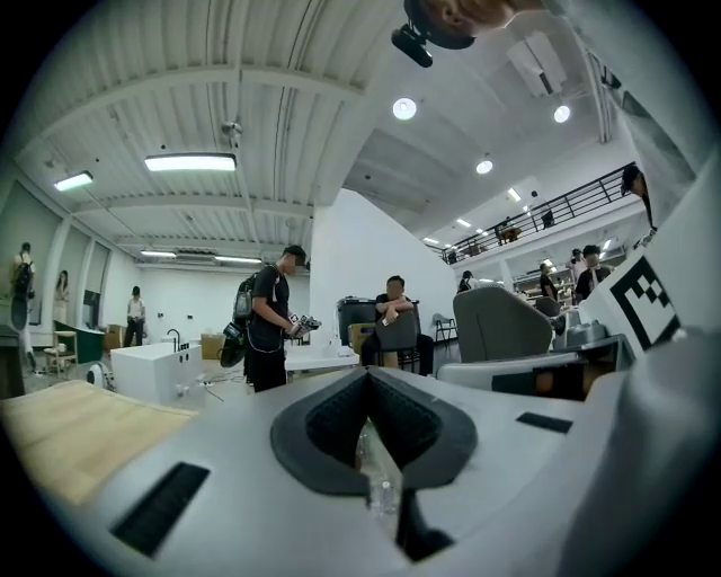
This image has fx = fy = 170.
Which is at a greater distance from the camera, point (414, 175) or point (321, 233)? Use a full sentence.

Checking point (414, 175) against point (321, 233), the farther from the camera turns out to be point (414, 175).

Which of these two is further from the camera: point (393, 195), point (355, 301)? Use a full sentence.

Of point (393, 195) and point (355, 301), the one farther from the camera is point (393, 195).

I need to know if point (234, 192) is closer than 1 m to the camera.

No.

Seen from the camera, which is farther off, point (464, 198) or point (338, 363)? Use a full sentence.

Seen from the camera, of point (464, 198) and point (338, 363) the further one is point (464, 198).

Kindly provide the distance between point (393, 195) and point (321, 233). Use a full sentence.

Between point (393, 195) and point (321, 233), the distance is 5.49 m.

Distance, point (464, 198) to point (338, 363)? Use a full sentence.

The segment joining point (464, 198) and point (338, 363) has a length of 7.61 m.

